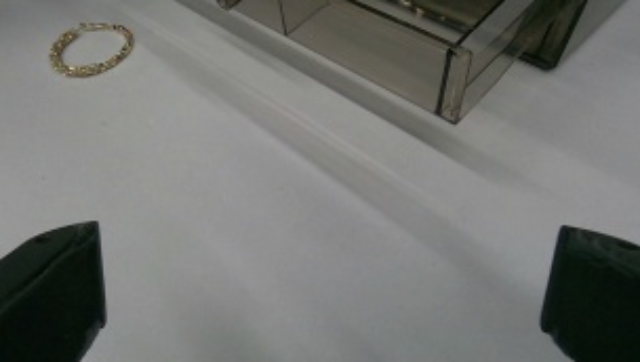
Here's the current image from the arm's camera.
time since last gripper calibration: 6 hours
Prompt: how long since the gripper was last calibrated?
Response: 6 hours

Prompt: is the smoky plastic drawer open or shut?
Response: pulled open

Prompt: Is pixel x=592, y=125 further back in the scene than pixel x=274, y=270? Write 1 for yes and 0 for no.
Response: 1

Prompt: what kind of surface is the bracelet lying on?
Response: a plain white surface

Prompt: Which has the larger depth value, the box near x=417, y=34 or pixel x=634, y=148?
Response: pixel x=634, y=148

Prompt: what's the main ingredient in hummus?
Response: chickpeas

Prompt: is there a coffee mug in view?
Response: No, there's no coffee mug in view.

